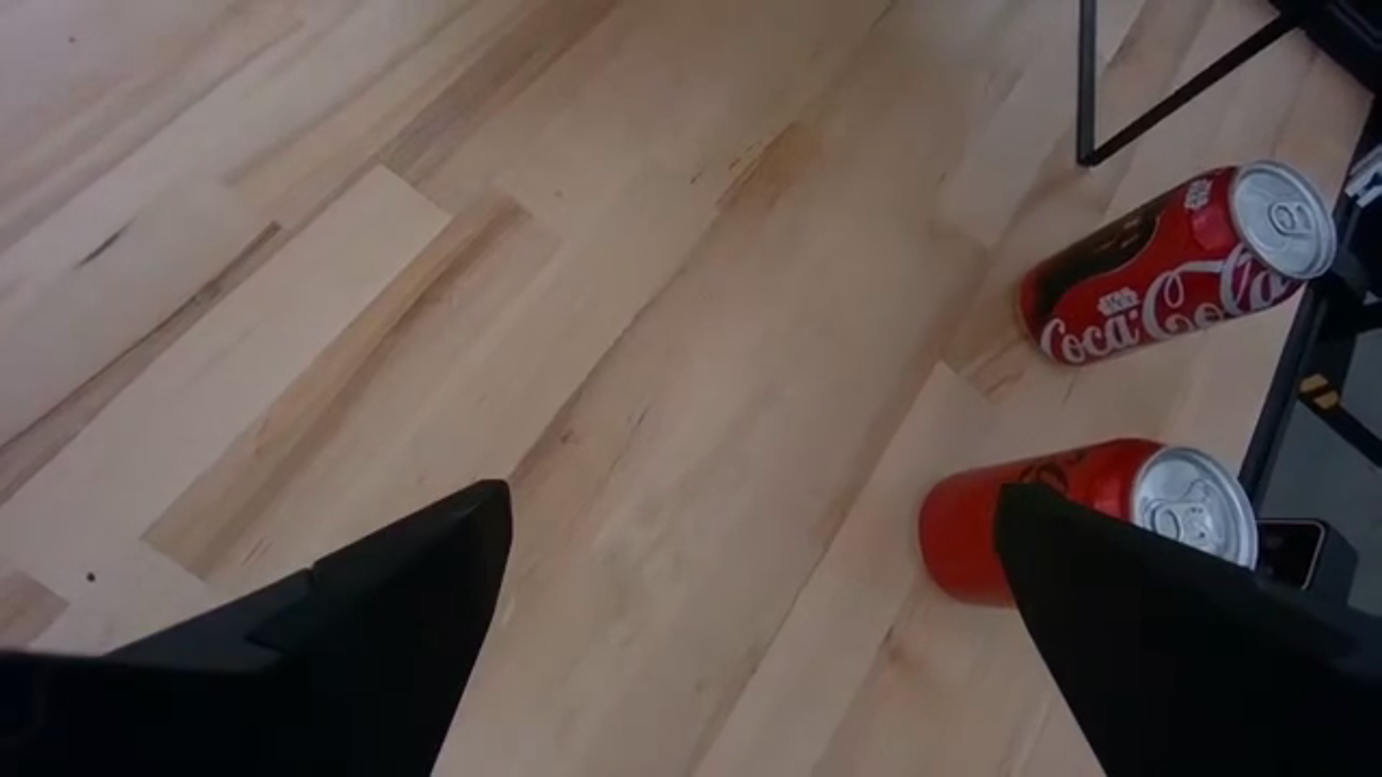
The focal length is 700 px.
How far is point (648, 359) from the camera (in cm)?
32.9
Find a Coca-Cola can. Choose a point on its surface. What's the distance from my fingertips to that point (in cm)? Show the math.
Where the fingertips would meet: pixel (760, 517), depth ≈ 11.0 cm
Coca-Cola can: pixel (1206, 257), depth ≈ 28.8 cm
Forward = object depth - fingertip depth = 28.8 - 11.0 = 17.8 cm
Right of the fingertips ≈ 20.2 cm
Down from the fingertips ≈ -7.6 cm
Straight-line distance = sqrt(forward^2 + right^2 + down^2) = sqrt(17.8^2 + 20.2^2 + (-7.6)^2) = 28.0 cm
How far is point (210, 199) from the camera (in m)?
0.293
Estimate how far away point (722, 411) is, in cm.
33.3
